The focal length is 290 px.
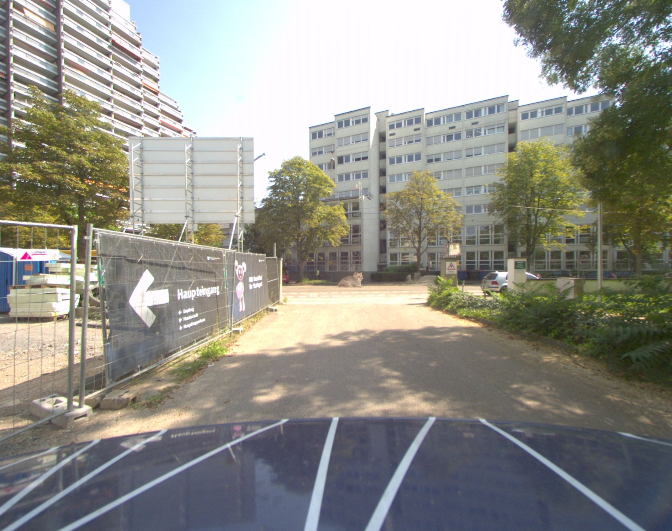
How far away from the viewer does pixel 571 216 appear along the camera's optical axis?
4126 cm

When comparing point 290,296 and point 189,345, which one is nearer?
point 189,345

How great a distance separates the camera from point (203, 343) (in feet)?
18.1

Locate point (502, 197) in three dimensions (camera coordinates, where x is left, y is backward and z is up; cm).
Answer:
(-2325, -4012, 941)

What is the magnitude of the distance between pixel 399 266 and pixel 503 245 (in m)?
14.6

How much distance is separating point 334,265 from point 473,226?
21.0 metres

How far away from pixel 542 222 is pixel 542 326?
1386 inches

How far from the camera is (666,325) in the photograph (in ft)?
10.2

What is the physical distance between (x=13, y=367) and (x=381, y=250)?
155 feet

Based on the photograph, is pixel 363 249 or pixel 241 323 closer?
pixel 241 323

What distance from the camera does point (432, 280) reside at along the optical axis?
31.2m

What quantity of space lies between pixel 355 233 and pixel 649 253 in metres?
38.3

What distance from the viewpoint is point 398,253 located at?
4445 cm

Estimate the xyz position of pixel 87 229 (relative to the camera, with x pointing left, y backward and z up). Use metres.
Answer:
(13.51, -15.62, 1.93)

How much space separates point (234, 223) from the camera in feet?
38.3

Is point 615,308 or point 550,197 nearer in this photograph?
point 615,308

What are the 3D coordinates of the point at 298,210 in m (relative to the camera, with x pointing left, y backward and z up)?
(3.81, -29.44, 5.61)

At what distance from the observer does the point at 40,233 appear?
31.1m

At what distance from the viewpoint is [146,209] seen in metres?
11.5

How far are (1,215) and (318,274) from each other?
113 ft

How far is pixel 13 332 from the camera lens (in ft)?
26.0

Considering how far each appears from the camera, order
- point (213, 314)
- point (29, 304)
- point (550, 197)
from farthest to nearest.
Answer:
point (550, 197) > point (29, 304) > point (213, 314)

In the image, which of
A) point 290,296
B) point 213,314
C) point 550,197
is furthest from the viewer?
point 550,197
